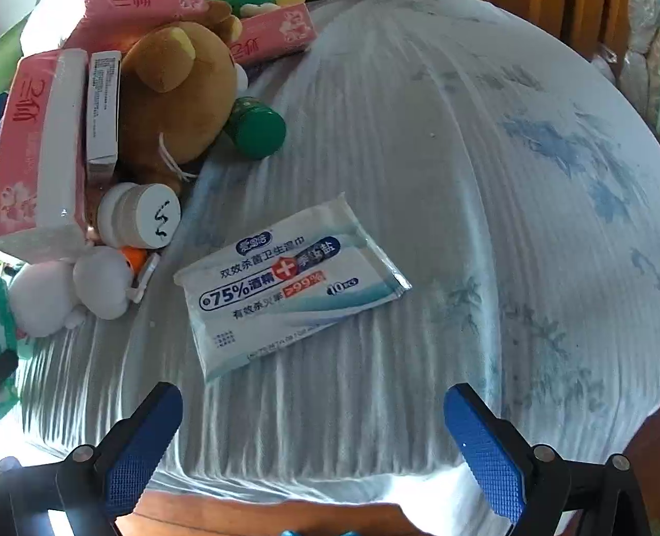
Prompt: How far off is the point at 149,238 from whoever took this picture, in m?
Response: The distance between the lens and the point at 149,238 is 0.179m.

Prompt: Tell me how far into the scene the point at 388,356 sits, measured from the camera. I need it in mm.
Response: Seen from the camera, the point at 388,356 lies at a depth of 144mm.

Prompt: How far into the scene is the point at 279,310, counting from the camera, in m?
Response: In camera coordinates, the point at 279,310 has a depth of 0.158m.

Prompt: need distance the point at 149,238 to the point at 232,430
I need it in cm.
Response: Taking depth into account, the point at 149,238 and the point at 232,430 are 12.8cm apart.

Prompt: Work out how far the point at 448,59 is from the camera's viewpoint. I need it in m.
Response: The range from the camera to the point at 448,59 is 0.275m.

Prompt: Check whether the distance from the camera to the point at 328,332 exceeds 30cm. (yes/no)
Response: no

